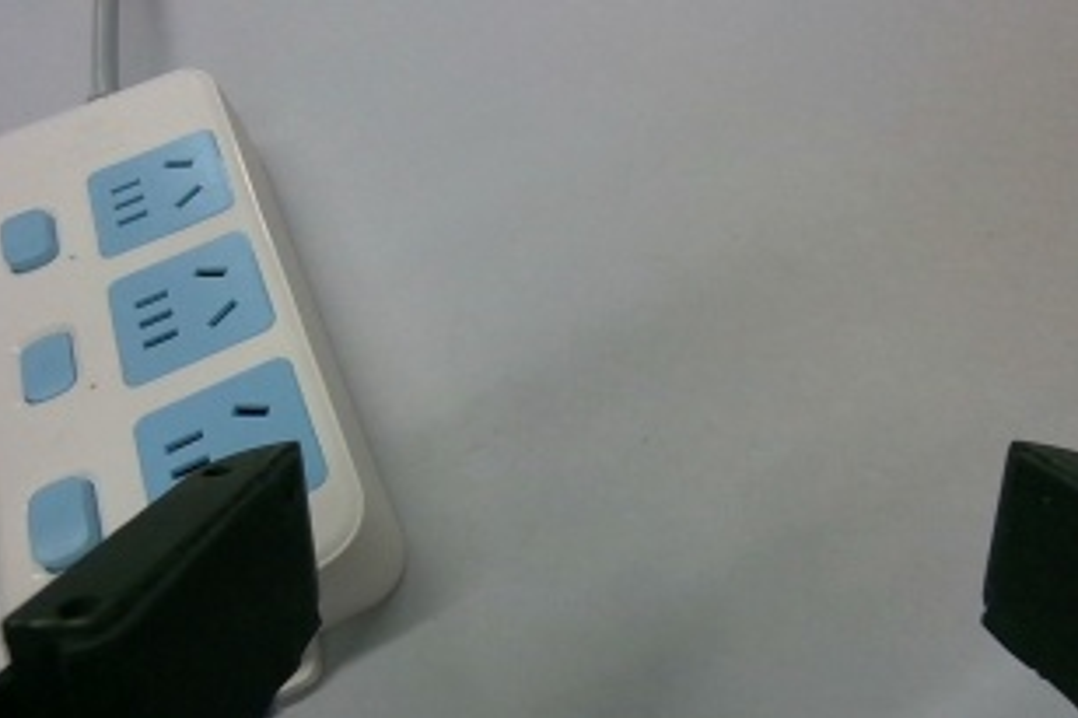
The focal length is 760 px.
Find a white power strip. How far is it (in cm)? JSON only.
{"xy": [155, 359], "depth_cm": 16.5}
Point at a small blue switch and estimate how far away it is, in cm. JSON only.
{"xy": [64, 502], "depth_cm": 14.8}
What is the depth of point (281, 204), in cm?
22.8
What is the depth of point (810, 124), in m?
0.225
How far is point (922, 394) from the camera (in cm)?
17.8
